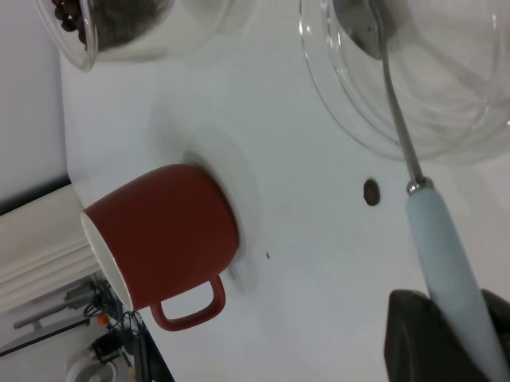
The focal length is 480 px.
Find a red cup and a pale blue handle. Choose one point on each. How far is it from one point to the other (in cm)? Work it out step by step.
Red cup: at (172, 235), depth ≈ 32.2 cm
Pale blue handle: at (447, 263), depth ≈ 11.0 cm
Gap across the image ≈ 9.7 cm
Depth gap = 32.2 − 11.0 = 21.2 cm
Straight-line distance = √(gap across the image² + depth gap²) = √(9.7² + 21.2²) = 23.3 cm
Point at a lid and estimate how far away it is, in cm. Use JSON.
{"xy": [334, 111], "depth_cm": 21.0}
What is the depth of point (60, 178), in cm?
101.7
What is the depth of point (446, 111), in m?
0.16
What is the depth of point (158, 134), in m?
0.41
